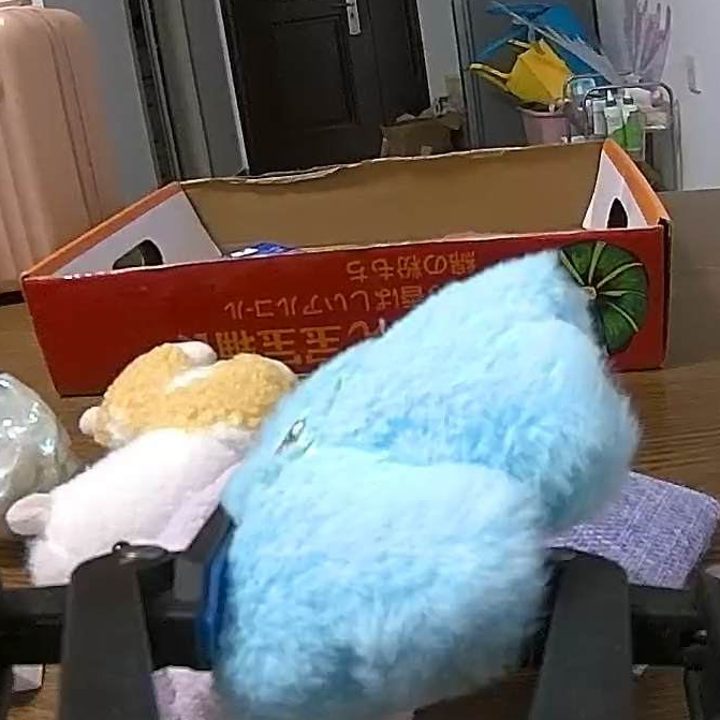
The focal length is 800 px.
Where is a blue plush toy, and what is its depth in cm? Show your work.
Location: (422, 478)
Endpoints: (209, 652), (619, 387)
Span in pixels = √((619 - 209)² + (652 - 387)²) = 488 px
Physical span ≈ 6.4 cm
Depth = focal length × physical span / span in pixels = 800 × 6.4 / 488 = 10.5 cm
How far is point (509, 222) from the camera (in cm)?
57.2
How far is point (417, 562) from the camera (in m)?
0.09
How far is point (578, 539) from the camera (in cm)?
20.0
